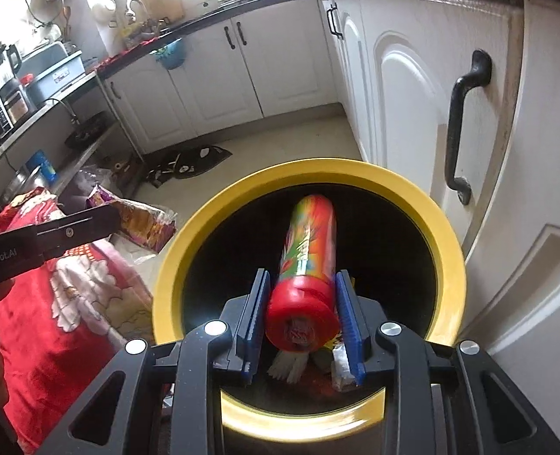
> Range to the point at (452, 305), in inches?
Roughly 5.8 inches.
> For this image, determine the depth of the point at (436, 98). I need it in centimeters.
Roughly 18.9 centimeters from the viewpoint.
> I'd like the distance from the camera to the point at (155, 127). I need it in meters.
About 1.409 meters from the camera.
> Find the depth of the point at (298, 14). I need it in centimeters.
About 92.1 centimeters from the camera.
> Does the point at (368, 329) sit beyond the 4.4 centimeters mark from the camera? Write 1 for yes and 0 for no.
1
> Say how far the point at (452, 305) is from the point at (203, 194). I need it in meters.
About 1.205 meters, straight-line.
